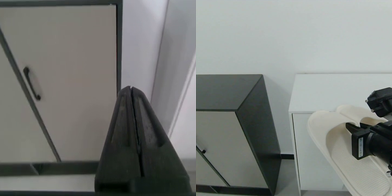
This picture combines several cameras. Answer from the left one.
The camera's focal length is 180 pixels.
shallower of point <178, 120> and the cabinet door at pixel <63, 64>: The cabinet door at pixel <63, 64>.
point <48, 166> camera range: 86.9 cm.
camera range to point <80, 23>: 34.6 cm.
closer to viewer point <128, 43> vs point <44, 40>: Point <44, 40>.
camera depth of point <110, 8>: 32.1 cm.
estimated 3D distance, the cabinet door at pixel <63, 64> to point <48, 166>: 62.2 cm.
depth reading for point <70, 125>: 57.3 cm.
